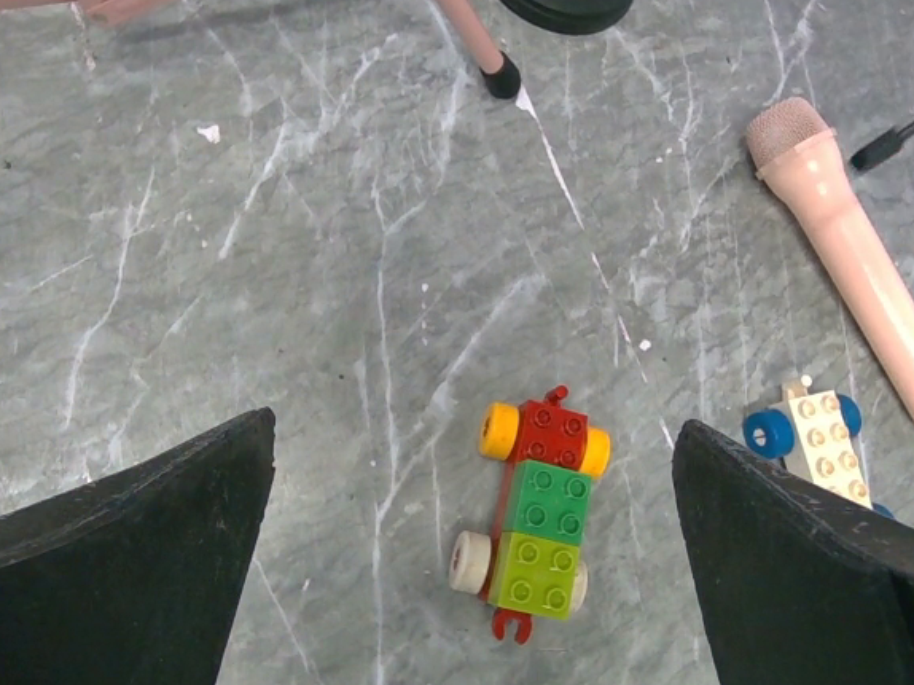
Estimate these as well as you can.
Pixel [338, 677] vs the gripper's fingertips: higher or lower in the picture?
In the picture, pixel [338, 677] appears lower than the gripper's fingertips.
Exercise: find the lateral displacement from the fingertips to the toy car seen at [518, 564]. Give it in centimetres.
Estimate: 1.4 cm right.
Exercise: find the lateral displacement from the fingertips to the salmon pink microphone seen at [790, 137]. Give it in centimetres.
Estimate: 17.6 cm right.
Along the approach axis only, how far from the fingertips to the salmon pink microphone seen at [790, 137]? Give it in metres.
0.275 m.
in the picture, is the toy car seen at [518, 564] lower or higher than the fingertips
The toy car seen at [518, 564] is lower in the picture.
